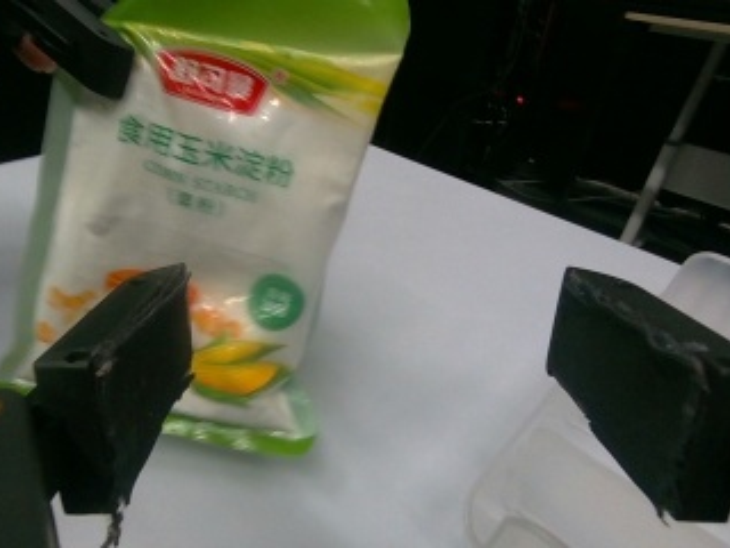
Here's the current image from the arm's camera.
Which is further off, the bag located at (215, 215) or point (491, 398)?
Point (491, 398) is further away.
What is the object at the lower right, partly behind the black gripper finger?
It is a clear plastic container.
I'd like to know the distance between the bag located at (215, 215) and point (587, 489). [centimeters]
approx 23.4 centimeters
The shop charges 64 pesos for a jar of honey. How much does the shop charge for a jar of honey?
The shop charges 64 pesos for a jar of honey.
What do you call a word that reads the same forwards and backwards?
A palindrome
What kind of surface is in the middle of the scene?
It is a plain white tabletop.
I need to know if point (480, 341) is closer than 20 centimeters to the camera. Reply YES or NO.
NO
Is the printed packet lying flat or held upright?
The packet is being held upright.
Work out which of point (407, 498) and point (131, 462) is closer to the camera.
Point (131, 462) is in front.
